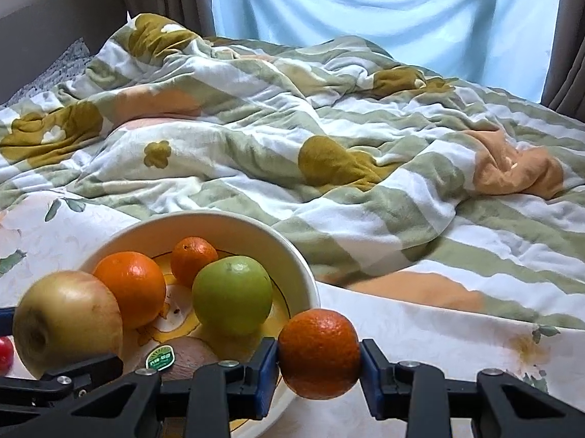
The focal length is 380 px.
(1) If the arm on the image's left takes whichever of the two is further left, which does it take, the mandarin at [319, 354] or the apple? Return JSON.
Solution: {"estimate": "the apple"}
(2) If the apple were pushed sideways toward the image's middle, would it go right or left? Return JSON.
Solution: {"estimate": "right"}
